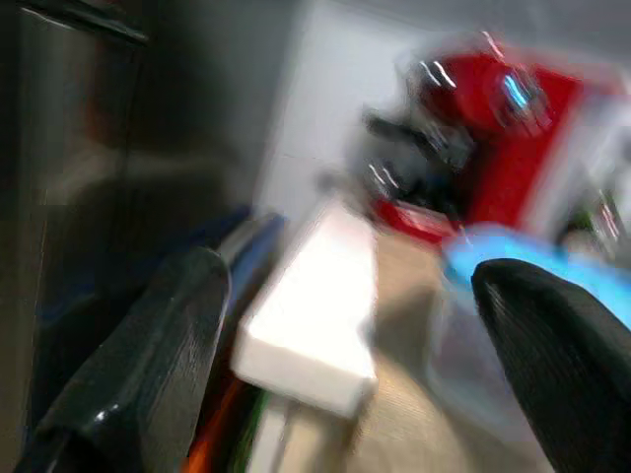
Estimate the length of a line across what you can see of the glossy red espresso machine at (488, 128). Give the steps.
Real size: about 23.6 cm
Endpoints: (458, 230), (512, 50)
Size in pixels = sqrt((512 - 458)^2 + (230 - 50)^2) = 188 px
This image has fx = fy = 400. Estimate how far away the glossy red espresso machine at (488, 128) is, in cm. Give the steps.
Distance = focal length * real size / size in pixels = 400 * 23.6 / 188 = 50.2 cm
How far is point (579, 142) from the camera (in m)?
0.50
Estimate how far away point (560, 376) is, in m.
0.07
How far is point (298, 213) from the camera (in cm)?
82.2
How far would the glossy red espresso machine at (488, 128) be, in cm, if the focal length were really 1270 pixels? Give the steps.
Distance = focal length * real size / size in pixels = 1270 * 23.6 / 188 = 159.4 cm
